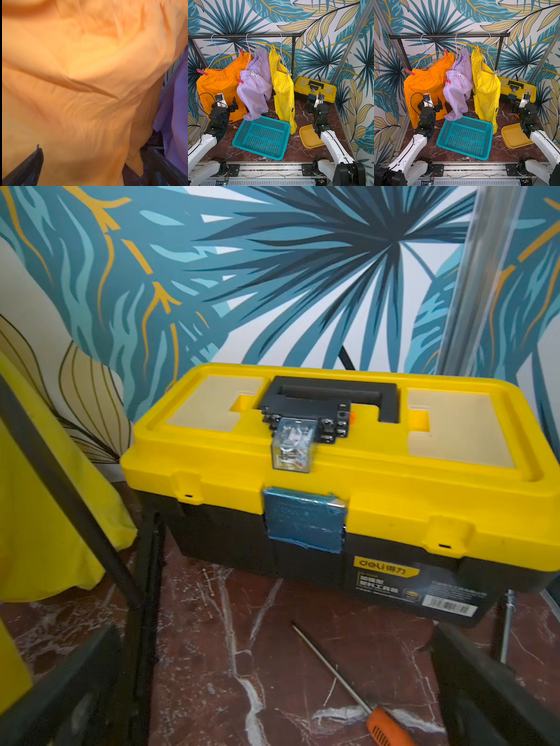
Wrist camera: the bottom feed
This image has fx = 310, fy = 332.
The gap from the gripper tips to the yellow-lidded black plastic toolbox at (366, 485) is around 155 millimetres.
